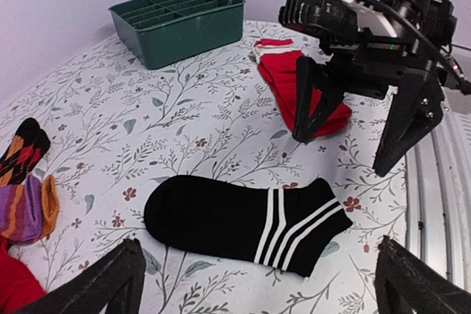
How far do the fingertips need to slide left or right to match up with the green plastic divided bin seen at (x=167, y=27)? Measure in millimetres. No need to be exact.
About 160 millimetres left, I think.
How far do the fingertips need to slide left or right to match up with the sock seen at (x=281, y=228)? Measure in millimetres. No need to be exact.
About 19 millimetres right, I think.
would 800 millimetres of forward travel leave the gripper short of the green plastic divided bin seen at (x=167, y=27)
Return a boolean.
false
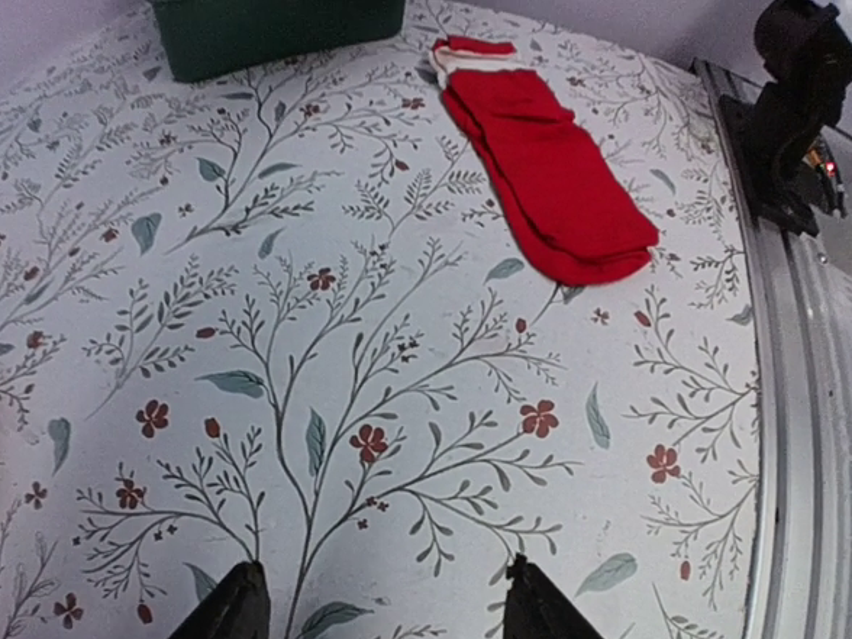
How far do the fingertips need to slide left or right to match up with the sock seen at (x=580, y=229)? Measure in millimetres. No need to be exact.
About 107 millimetres right, I think.
How far do the fingertips need to slide left or right to match up with the green plastic divided bin seen at (x=216, y=36)? Measure in millimetres. No need to be exact.
About 135 millimetres left, I think.
would 90 millimetres of forward travel leave the gripper short of the sock seen at (x=580, y=229)
Return a boolean.
true
